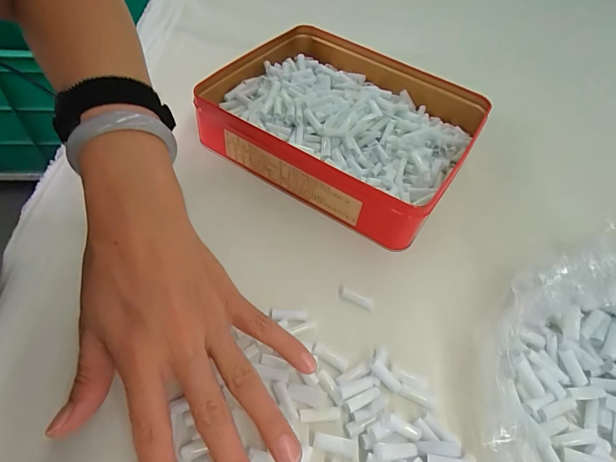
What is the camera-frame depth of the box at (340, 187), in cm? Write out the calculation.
Edges: (210, 74), (439, 201)
Real size parallel to the image plane ≈ 26.8 cm
Apparent size = √((439 - 210)² + (201 - 74)²) = 262 px
Focal length ≈ 370 px
Depth = focal length · real size / apparent size = 370 · 26.8 / 262 = 37.8 cm
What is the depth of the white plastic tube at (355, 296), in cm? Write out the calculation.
Edges: (338, 290), (372, 307)
Real size parallel to the image plane ≈ 3.0 cm
Apparent size = √((372 - 338)² + (307 - 290)²) = 38 px
Depth = focal length · real size / apparent size = 370 · 3.0 / 38 = 29.2 cm
